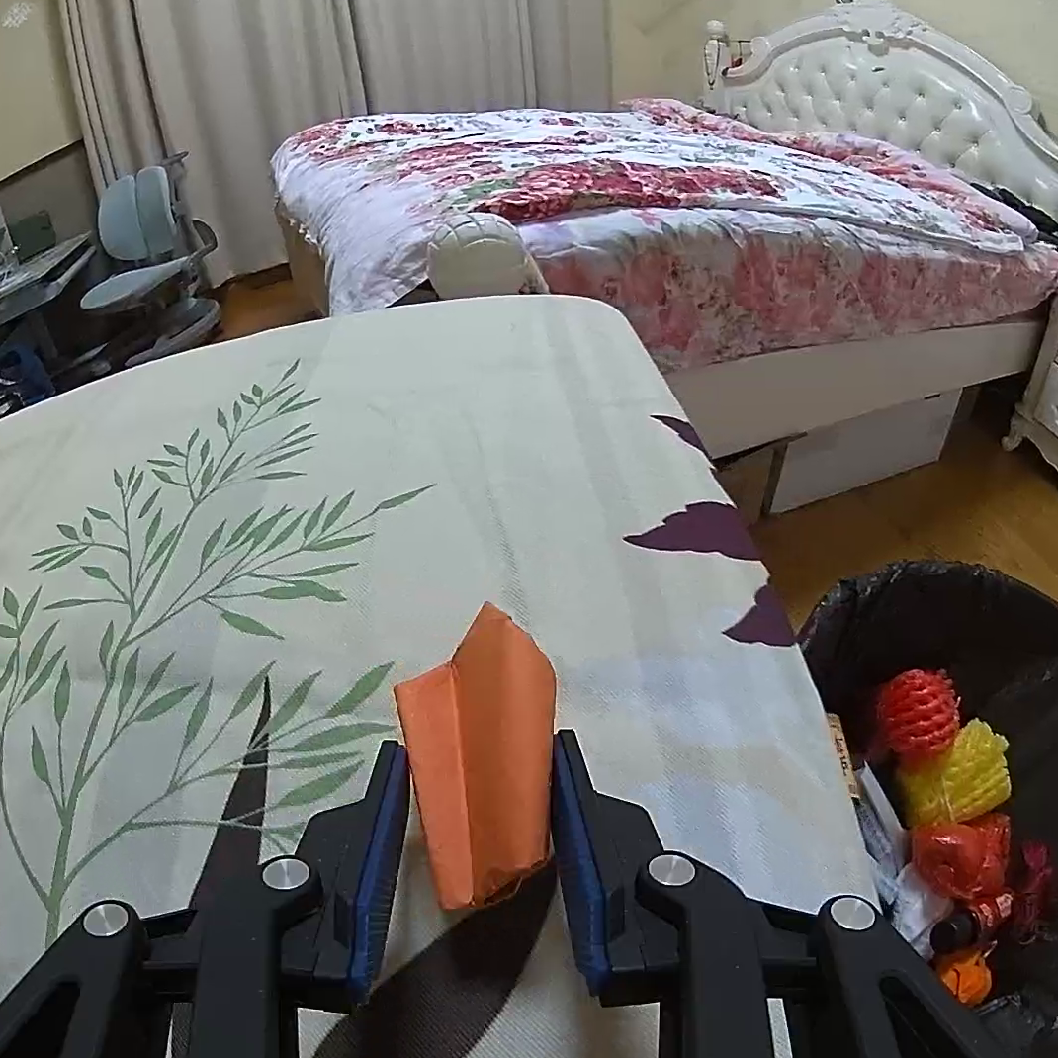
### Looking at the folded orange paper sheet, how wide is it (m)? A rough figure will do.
I'd estimate 0.03m.

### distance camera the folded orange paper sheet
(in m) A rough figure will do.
Around 0.11m.

